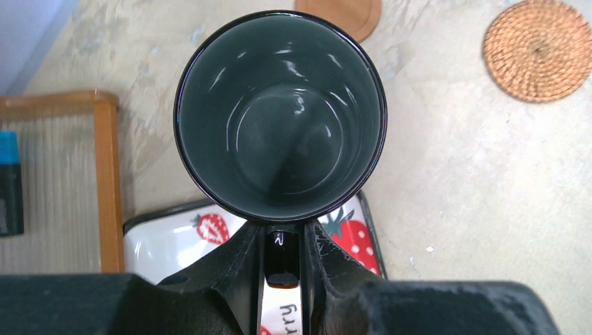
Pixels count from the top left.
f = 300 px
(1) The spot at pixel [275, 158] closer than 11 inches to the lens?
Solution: yes
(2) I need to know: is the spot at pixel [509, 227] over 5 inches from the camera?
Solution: yes
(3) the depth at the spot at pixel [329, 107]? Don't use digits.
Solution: six inches
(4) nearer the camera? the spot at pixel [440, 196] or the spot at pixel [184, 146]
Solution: the spot at pixel [184, 146]
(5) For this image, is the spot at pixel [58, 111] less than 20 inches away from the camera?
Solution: yes
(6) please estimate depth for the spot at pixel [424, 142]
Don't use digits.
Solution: twelve inches
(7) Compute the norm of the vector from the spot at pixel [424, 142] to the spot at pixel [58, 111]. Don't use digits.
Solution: fifteen inches
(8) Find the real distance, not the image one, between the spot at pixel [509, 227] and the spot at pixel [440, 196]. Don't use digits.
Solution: three inches
